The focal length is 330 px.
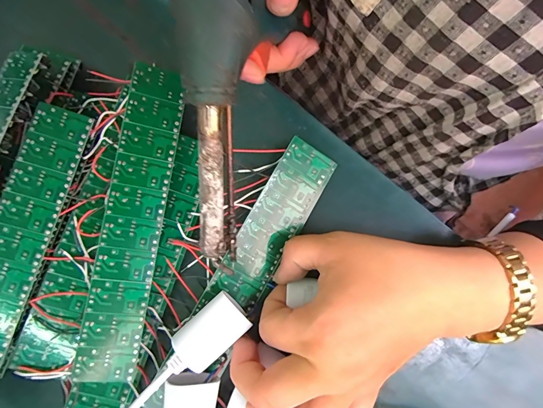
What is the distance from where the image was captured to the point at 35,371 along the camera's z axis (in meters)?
0.204

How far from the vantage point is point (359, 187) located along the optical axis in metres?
0.242

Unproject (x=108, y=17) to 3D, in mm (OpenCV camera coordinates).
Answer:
(-137, -156, 277)

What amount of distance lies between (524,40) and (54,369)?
30.5cm

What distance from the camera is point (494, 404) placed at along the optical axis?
21.9cm

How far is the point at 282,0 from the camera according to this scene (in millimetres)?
181

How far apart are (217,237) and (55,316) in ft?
0.400

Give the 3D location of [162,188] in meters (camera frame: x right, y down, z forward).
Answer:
(-0.072, -0.011, 0.221)

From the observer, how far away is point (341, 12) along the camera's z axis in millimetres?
203

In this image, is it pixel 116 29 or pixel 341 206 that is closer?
pixel 341 206

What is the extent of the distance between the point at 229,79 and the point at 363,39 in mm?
93

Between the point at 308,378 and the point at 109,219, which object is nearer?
the point at 308,378

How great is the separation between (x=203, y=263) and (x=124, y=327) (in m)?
0.062

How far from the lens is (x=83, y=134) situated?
0.712 feet

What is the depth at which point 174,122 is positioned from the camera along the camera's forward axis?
0.737 ft

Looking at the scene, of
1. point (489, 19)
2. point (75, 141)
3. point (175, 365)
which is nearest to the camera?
point (489, 19)

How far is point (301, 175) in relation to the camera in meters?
0.236

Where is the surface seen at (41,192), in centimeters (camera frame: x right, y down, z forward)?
(-14.6, -0.7, 21.1)

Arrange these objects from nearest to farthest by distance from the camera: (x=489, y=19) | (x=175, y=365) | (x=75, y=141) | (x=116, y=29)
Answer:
1. (x=489, y=19)
2. (x=175, y=365)
3. (x=75, y=141)
4. (x=116, y=29)

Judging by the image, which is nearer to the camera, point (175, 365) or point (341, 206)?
point (175, 365)

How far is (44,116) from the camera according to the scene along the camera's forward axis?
0.214 m

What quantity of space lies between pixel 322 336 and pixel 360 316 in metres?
0.021

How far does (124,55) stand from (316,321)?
24.9 cm
